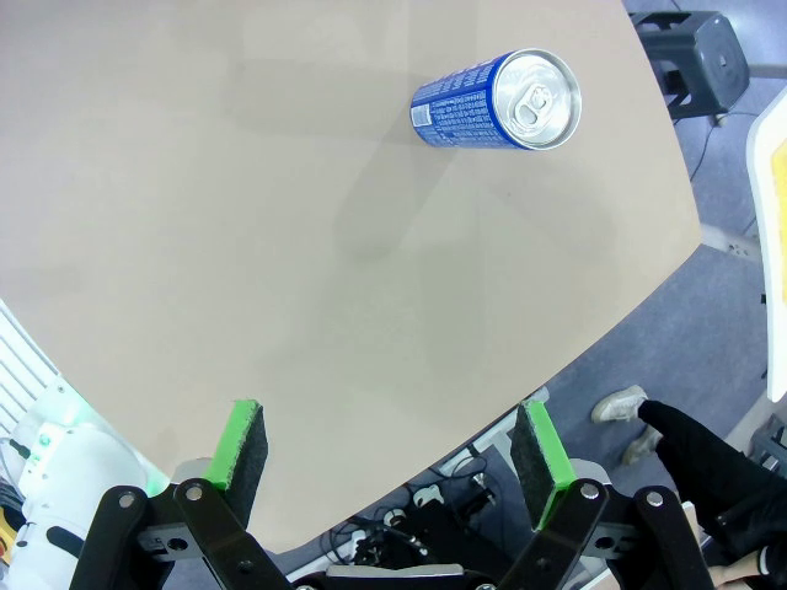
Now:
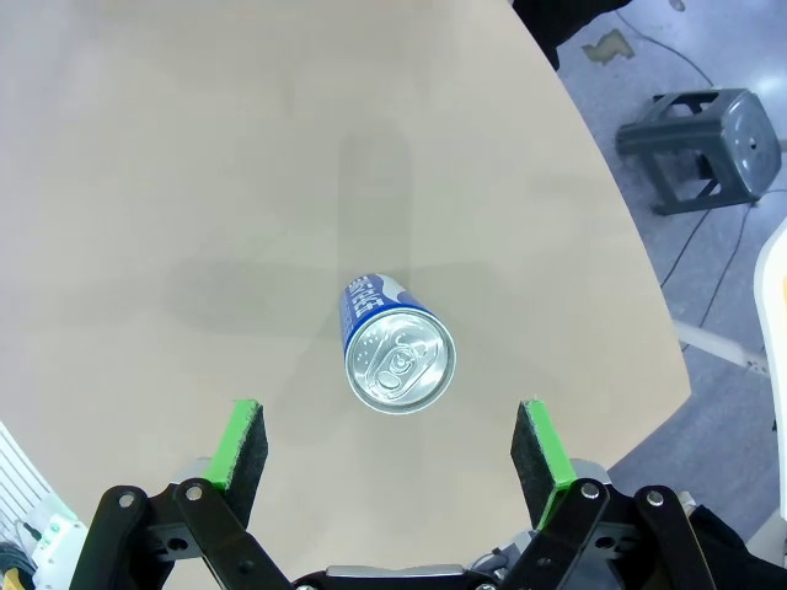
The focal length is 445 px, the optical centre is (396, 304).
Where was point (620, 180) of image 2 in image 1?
hidden
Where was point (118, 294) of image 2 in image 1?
[163, 100]
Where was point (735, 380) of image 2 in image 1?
[698, 290]
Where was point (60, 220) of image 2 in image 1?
[97, 31]
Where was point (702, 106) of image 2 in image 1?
[671, 25]
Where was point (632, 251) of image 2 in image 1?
[654, 97]
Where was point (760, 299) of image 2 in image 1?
[752, 168]
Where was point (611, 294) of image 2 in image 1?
[640, 131]
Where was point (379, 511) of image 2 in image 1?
[437, 341]
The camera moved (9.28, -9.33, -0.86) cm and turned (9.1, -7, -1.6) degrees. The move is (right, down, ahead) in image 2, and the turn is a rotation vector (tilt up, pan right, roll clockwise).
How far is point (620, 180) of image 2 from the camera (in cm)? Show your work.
Same point in image 1: hidden, so can't triangulate
Estimated depth ≈ 126.2 cm
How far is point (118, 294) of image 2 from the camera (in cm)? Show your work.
Same point in image 1: (163, 100)
Lens distortion: too large to triangulate
Estimated depth ≈ 30.1 cm
